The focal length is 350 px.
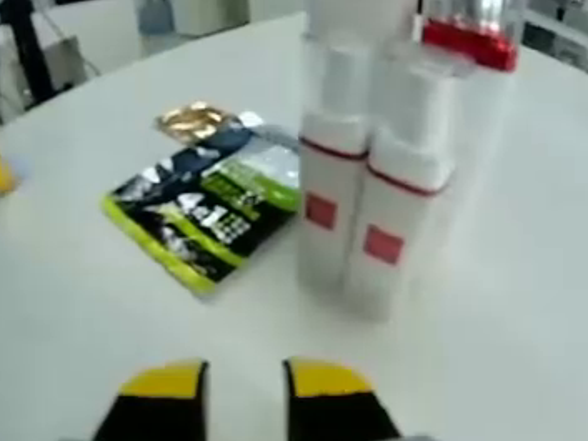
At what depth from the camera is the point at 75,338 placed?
150 mm

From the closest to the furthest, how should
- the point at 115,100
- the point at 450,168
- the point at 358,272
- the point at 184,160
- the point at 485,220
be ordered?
the point at 450,168 → the point at 358,272 → the point at 485,220 → the point at 184,160 → the point at 115,100

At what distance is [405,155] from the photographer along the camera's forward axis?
4.19 inches

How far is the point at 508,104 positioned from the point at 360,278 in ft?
1.332

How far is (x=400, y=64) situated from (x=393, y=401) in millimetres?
135

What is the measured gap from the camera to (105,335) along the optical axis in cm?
15.4

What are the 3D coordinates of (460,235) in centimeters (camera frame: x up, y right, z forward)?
(-1.0, 11.1, 21.4)

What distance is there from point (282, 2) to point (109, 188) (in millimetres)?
2638

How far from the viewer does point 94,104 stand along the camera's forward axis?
1.209 feet

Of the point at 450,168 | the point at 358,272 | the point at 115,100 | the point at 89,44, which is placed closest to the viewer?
the point at 450,168

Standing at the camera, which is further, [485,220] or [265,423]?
[485,220]

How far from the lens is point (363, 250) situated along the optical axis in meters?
0.140

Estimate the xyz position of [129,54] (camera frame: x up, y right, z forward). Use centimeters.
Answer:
(98.3, -94.0, 171.7)

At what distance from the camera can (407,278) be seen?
141 millimetres

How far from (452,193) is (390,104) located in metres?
0.051

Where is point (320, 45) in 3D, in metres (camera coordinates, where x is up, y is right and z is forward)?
(0.061, 0.011, 0.113)

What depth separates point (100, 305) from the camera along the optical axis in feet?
0.548

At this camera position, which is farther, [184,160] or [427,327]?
[184,160]

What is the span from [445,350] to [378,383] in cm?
4.0

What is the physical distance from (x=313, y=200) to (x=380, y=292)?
0.163 feet

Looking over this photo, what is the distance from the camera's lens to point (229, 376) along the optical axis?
14.5 cm

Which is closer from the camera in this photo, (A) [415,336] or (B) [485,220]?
(A) [415,336]

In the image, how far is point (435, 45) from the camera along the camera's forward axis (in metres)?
0.107
